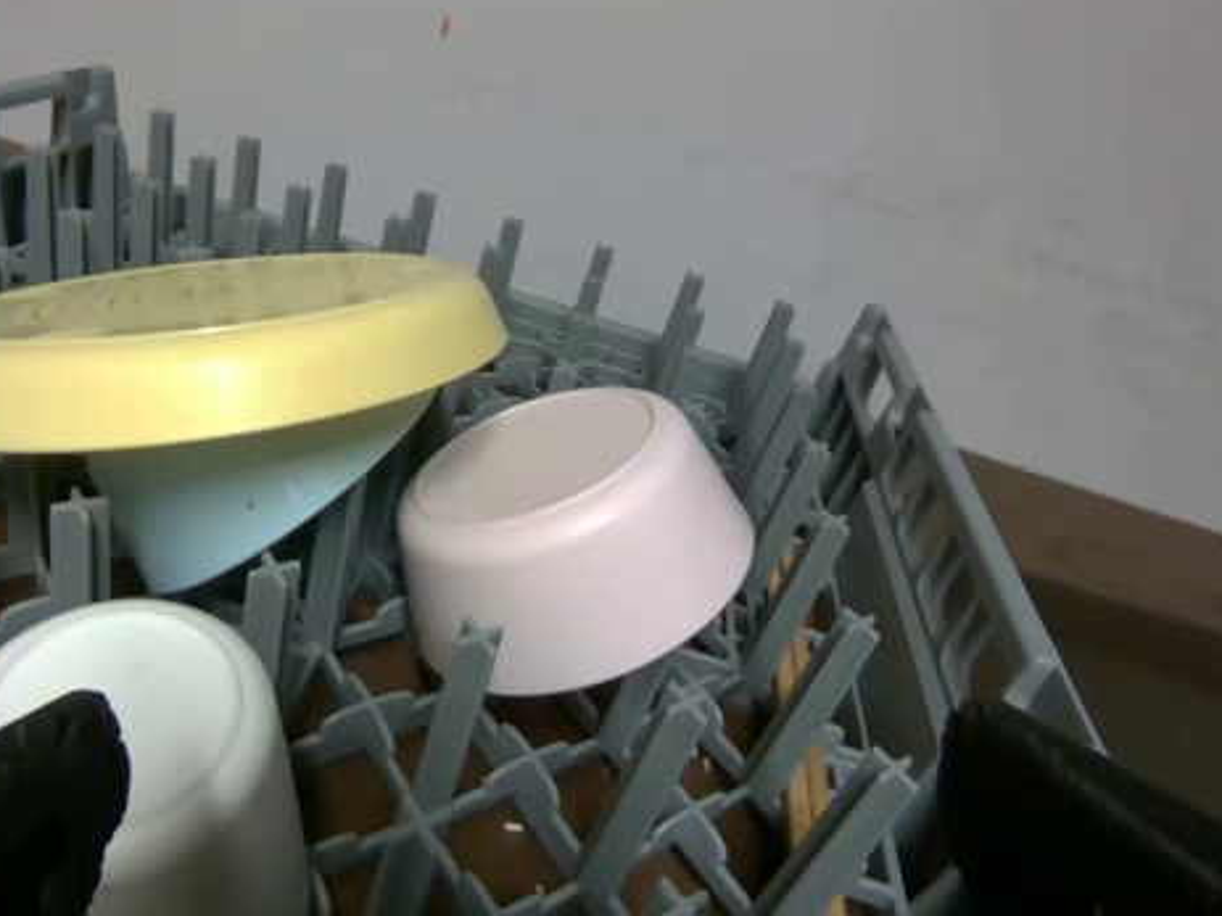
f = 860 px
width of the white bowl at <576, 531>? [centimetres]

The true width of the white bowl at <576, 531> is 10.4 cm.

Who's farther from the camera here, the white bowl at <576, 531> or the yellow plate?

Of the white bowl at <576, 531> and the yellow plate, the more remote from the camera is the white bowl.

